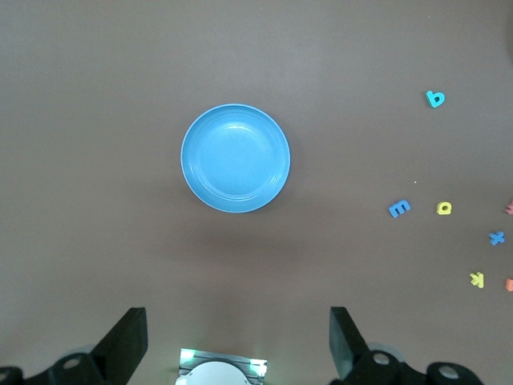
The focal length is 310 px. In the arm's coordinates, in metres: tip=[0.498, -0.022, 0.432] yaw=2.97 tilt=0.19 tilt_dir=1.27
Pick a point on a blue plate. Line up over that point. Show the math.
Blue plate: pixel (236, 152)
Where the gripper would land: (258, 166)
Offset right in the picture ≈ -0.042 m
Offset up in the picture ≈ 0.026 m
Picture right, in the arm's axes = (cos(yaw), sin(yaw)) = (cos(2.97), sin(2.97)) = (-0.985, 0.171)
Picture up, in the arm's axes = (-sin(yaw), cos(yaw)) = (-0.171, -0.985)
Move = offset right × picture right + offset up × picture up = -0.042 × (-0.985, 0.171) + 0.026 × (-0.171, -0.985) = (0.037, -0.033) m
Goal = tip + move = (0.498, -0.022) + (0.037, -0.033) = (0.535, -0.055) m
Length of the move = √(0.037² + (-0.033)²) = 0.050 m
Lined up to begin with (within 0.02 m)? 0.050 ≥ 0.02, so no
